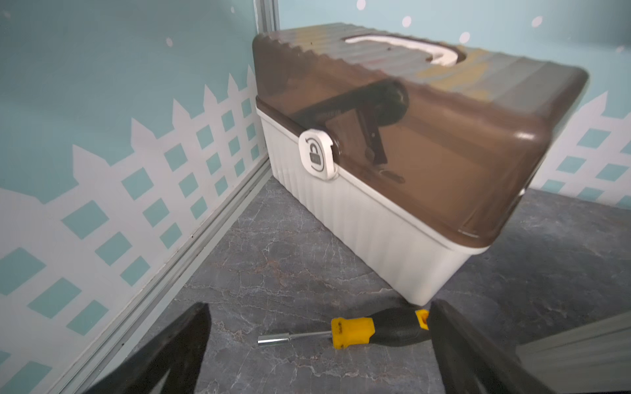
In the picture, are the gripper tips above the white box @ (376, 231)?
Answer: No.
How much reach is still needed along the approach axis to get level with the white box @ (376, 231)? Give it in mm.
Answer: Approx. 135 mm.
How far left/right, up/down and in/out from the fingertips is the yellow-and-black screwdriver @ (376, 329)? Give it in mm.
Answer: Right: 57 mm / down: 128 mm / forward: 77 mm.
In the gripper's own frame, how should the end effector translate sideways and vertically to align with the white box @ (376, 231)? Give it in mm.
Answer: Right: 63 mm / down: 58 mm.
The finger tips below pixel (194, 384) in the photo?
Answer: No.
